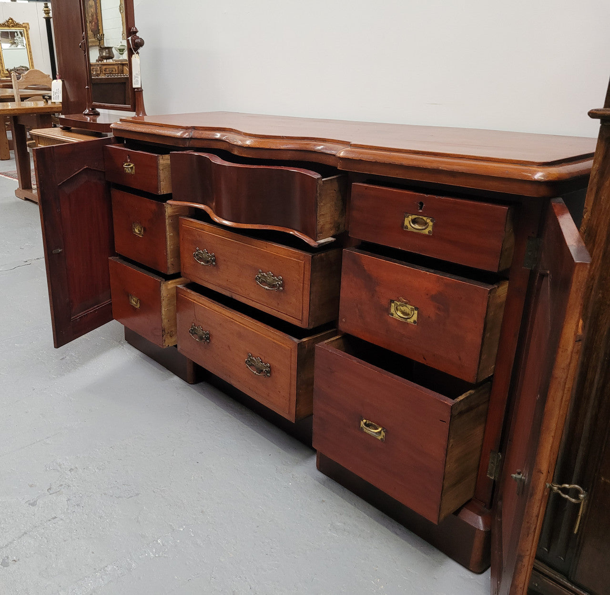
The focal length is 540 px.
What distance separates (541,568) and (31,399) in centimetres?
161

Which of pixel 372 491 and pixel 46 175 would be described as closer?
pixel 372 491

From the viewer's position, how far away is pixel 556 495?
1009mm

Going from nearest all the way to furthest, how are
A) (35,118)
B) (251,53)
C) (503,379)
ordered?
(503,379) → (251,53) → (35,118)

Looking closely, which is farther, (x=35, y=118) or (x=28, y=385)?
(x=35, y=118)

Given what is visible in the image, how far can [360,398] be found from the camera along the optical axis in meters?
1.25

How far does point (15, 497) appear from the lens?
1415mm

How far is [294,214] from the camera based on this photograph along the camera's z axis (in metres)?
1.33

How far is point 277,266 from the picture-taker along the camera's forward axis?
1.43m

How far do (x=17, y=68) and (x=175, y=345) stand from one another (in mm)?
10104

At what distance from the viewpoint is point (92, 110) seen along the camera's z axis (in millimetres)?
2672

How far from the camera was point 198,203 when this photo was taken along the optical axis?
159 cm

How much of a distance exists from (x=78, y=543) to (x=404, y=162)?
1.14 meters

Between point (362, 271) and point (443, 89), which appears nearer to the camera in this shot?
point (362, 271)

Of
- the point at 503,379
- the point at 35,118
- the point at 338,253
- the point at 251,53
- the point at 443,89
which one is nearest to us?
the point at 503,379

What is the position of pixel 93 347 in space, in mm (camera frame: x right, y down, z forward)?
(-879, 206, 2260)

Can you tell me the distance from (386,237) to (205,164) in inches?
24.5

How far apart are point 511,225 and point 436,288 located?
0.18m

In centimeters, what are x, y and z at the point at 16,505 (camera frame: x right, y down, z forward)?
(-74, 53, 139)

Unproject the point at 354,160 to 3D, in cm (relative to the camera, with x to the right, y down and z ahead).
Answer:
(11, -30, 119)

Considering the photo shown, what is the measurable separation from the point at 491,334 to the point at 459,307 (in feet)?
0.27

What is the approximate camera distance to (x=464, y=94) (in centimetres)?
160

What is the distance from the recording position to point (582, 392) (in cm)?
93
